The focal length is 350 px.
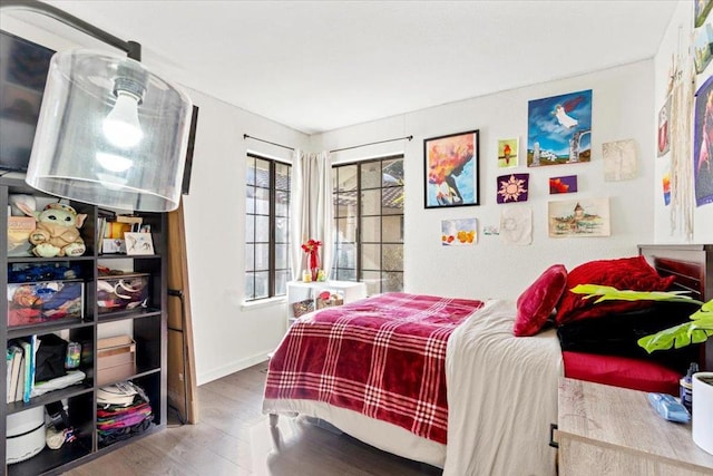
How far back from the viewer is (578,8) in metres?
1.99

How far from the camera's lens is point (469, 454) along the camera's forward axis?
1.53 m

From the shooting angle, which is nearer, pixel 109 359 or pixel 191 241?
pixel 109 359

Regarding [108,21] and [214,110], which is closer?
[108,21]

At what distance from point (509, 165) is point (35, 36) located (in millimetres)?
3533

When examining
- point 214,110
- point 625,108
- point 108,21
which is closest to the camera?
point 108,21

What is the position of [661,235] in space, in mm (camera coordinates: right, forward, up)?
(2077, 2359, 15)

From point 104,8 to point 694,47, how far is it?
10.1ft

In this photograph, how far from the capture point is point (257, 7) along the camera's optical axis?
195 cm

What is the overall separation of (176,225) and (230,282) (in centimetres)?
101

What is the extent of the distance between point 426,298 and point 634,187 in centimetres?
179

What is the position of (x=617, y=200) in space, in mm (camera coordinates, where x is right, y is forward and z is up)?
(2020, 2676, 293)

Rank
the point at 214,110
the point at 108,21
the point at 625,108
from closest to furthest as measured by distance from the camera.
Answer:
the point at 108,21 → the point at 625,108 → the point at 214,110

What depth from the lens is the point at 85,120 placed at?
0.64 meters

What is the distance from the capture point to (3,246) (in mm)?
1669

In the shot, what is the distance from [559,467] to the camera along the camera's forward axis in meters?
0.88

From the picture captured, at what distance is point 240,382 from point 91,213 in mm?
1819

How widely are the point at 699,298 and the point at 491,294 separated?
1.97 meters

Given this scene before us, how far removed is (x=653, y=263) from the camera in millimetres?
2166

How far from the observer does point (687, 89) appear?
1.76m

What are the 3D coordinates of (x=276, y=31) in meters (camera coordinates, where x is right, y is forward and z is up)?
(-0.50, 2.18, 1.30)

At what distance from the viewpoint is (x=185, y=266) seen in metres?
2.45
